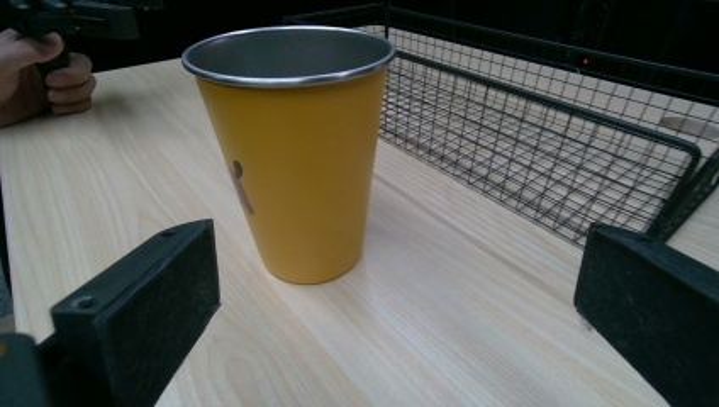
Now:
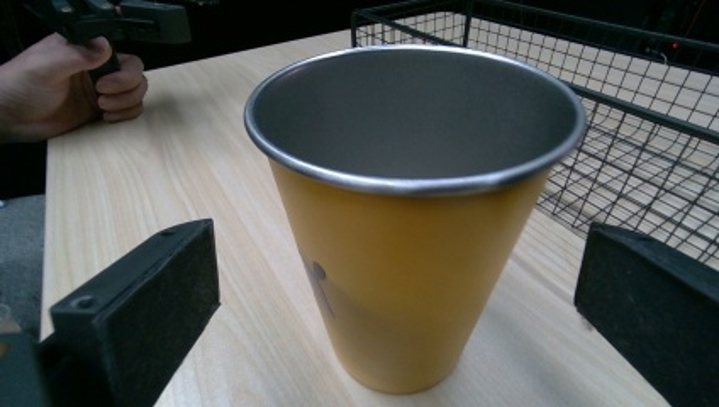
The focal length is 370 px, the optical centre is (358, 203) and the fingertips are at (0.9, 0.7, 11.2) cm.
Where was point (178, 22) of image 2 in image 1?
[127, 21]
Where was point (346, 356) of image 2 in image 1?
[272, 256]
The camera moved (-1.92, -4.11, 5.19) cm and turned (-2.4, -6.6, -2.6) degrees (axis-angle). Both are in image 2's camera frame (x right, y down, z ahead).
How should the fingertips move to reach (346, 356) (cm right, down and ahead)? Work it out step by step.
Match in image 1: (272, 256)
Lens distortion: small
With the camera's turn undone = (272, 256) rotated by (2.4, 6.6, 2.6) degrees = (314, 236)
Parallax in y = 236 − 356 = -120 px
Pixels from centre = 236 − 203 = 33 px
Depth = (focal length × move down − pixels from centre × move ahead) / parallax = (370 × (-4.11) − 33 × 5.19) / (-120) = (-1520.7 − 171.27) / (-120) = -1691.97 / (-120) = 14.1 cm
Right of the camera = (x − centre x) × depth / focal length = (346 − 358) × 14.1 / 370 = -0.5 cm
Down from the camera = (y − centre y) × depth / focal length = (356 − 203) × 14.1 / 370 = 5.8 cm
From the fingertips = (right, down, depth) − fingertips = (-0.5, 5.8, 14.1) − (0.9, 0.7, 11.2) = (-1.4, 5.1, 2.9) cm
Would the fingertips close on that exact spot? no
